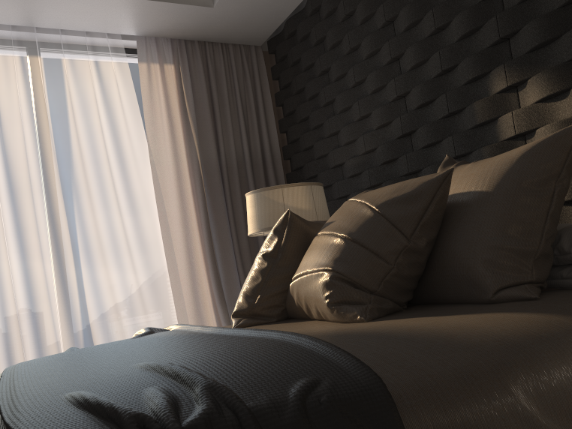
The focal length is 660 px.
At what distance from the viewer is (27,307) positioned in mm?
3995

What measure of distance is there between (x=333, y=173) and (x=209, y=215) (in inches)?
37.9

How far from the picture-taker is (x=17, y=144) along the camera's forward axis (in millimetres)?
4018

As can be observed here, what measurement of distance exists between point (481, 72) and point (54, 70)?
2730mm

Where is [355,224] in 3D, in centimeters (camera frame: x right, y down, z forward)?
(21, 3, 195)

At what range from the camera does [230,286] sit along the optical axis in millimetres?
4524

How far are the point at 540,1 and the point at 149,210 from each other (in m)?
2.81

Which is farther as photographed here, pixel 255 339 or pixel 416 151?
pixel 416 151

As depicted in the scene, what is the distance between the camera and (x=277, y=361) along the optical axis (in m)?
1.25

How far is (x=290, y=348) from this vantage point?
1.34 m

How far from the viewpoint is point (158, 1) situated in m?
4.04

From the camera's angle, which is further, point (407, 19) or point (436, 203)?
point (407, 19)

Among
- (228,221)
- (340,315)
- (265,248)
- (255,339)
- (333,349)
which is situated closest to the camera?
(333,349)

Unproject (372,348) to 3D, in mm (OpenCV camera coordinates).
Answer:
(179, 277, 1351)

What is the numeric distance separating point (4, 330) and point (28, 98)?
1408 millimetres

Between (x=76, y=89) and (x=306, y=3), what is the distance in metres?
1.57

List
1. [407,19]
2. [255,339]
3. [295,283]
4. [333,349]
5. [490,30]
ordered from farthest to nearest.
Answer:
[407,19] → [490,30] → [295,283] → [255,339] → [333,349]

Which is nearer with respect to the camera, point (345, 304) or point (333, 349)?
point (333, 349)

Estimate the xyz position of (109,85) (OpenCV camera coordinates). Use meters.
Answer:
(-1.15, -0.84, 4.39)

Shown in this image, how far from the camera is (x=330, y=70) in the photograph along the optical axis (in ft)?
13.4

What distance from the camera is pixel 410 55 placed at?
10.6 feet

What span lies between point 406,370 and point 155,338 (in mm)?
1101

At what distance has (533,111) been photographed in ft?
8.27
